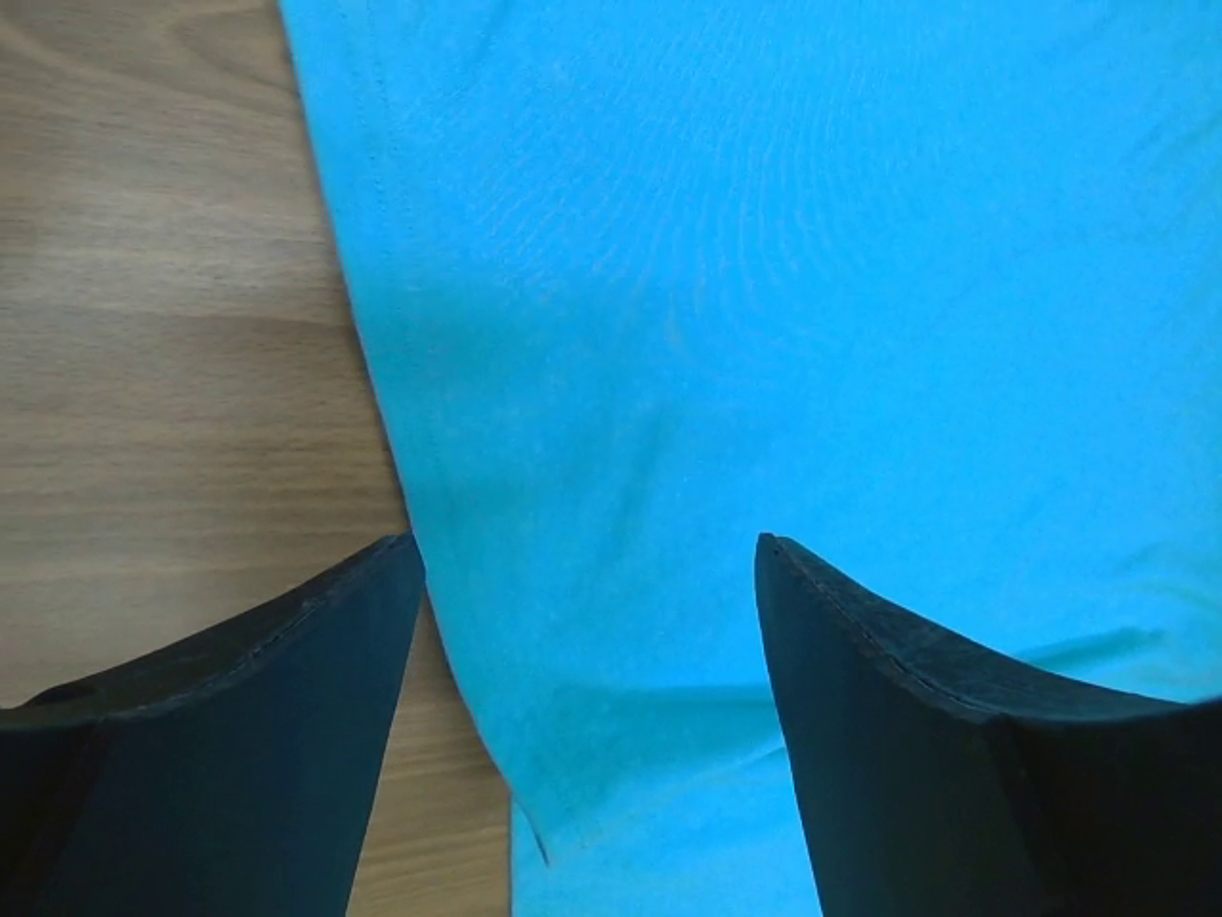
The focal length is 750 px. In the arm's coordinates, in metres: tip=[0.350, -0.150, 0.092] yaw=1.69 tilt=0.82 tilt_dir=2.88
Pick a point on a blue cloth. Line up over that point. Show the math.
Blue cloth: at (711, 276)
Where the gripper would land: (499, 488)
Error right in the picture ≈ 0.069 m
Error up in the picture ≈ 0.064 m
Picture right, in the arm's axes = (cos(yaw), sin(yaw)) = (cos(1.69), sin(1.69)) = (-0.119, 0.993)
Picture up, in the arm's axes = (-sin(yaw), cos(yaw)) = (-0.993, -0.119)
Move = error right * picture right + error up * picture up = 0.069 * (-0.119, 0.993) + 0.064 * (-0.993, -0.119) = (-0.072, 0.061) m
Goal = tip + move = (0.350, -0.150) + (-0.072, 0.061) = (0.278, -0.089) m
Length of the move = sqrt((-0.072)^2 + 0.061^2) = 0.094 m
Lined up to begin with (within 0.02 m)? 0.094 >= 0.02, so no
